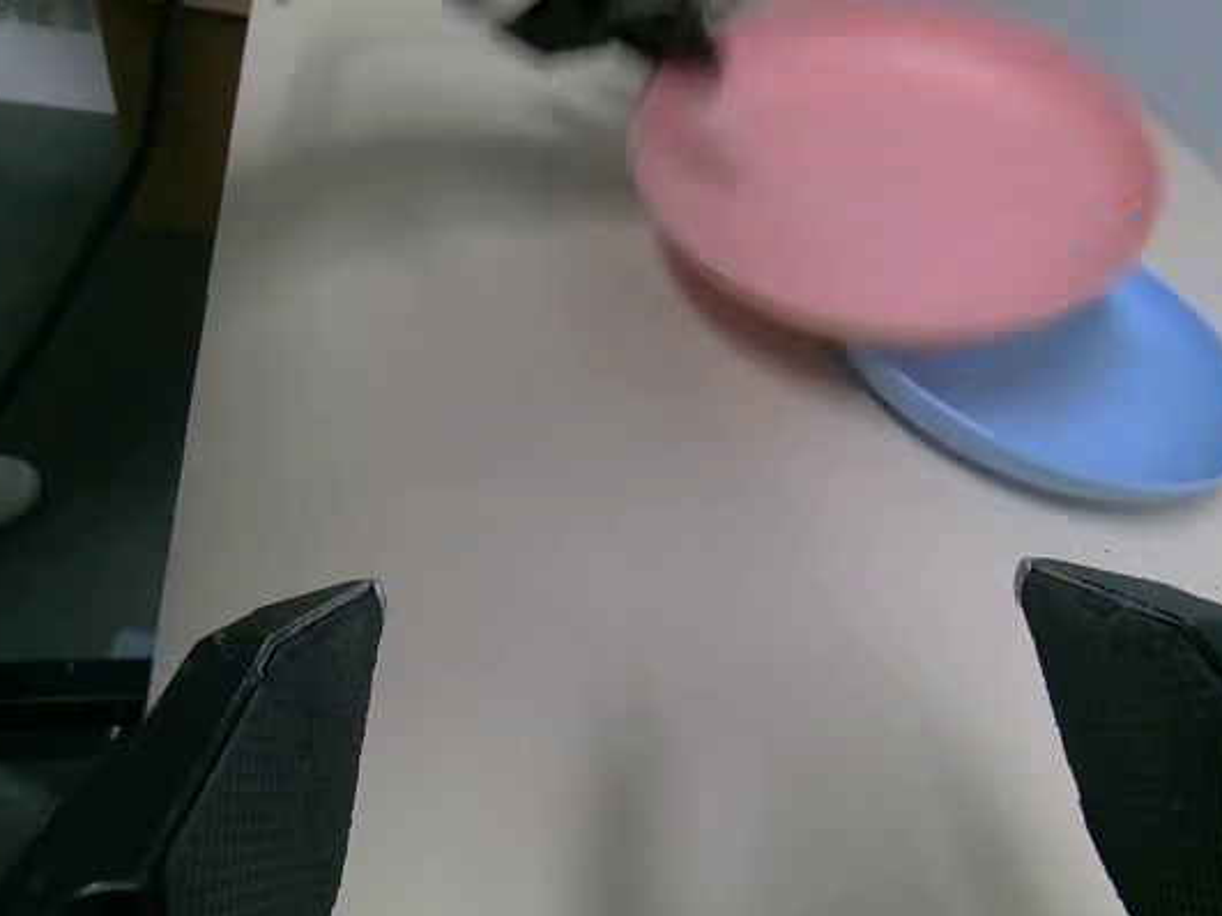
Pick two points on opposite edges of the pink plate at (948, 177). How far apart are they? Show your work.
Real span ≈ 18.2 cm
Endpoints: (638, 177), (1158, 177)
Apparent span = 1158 − 638 = 520 px
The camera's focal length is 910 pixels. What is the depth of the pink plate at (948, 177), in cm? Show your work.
Distance from the camera = focal length × real span / apparent span = 910 × 18.2 / 520 = 31.9 cm
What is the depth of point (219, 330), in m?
0.277
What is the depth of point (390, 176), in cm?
34.1
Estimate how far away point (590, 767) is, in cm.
20.8
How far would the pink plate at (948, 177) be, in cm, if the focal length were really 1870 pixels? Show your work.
Distance from the camera = focal length × real span / apparent span = 1870 × 18.2 / 520 = 65.5 cm
